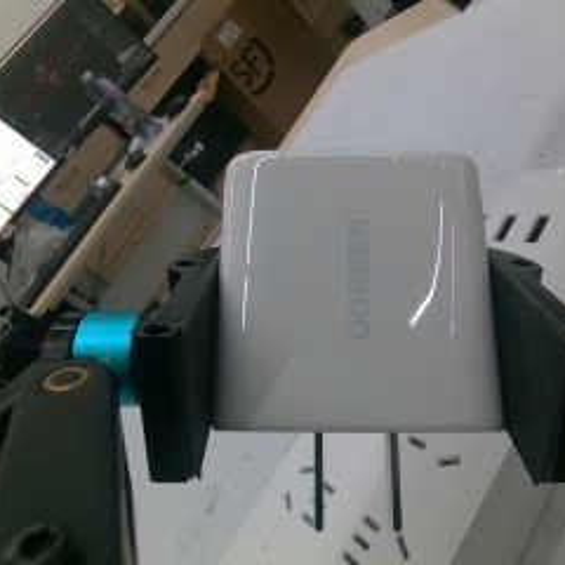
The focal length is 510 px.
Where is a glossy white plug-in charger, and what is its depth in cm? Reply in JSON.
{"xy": [356, 342], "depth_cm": 7.5}
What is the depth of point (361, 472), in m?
0.178
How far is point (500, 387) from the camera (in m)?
0.076
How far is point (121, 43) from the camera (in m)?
1.670
